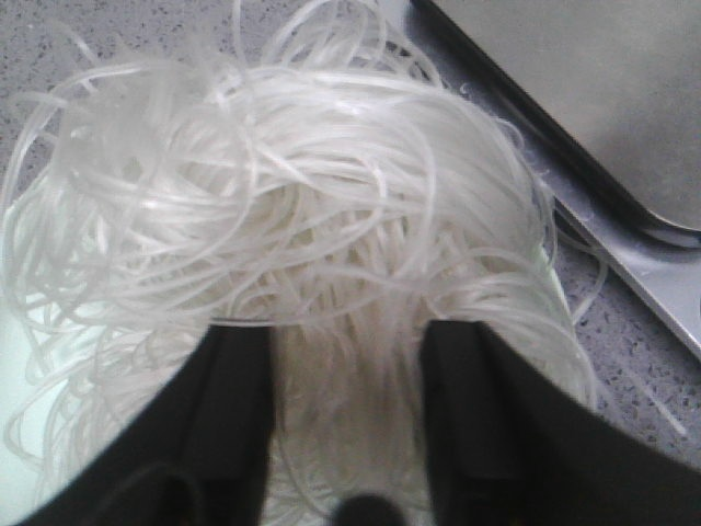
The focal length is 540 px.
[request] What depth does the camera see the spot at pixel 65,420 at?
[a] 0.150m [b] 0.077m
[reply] [a] 0.150m
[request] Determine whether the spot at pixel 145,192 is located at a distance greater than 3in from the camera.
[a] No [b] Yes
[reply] [b] Yes
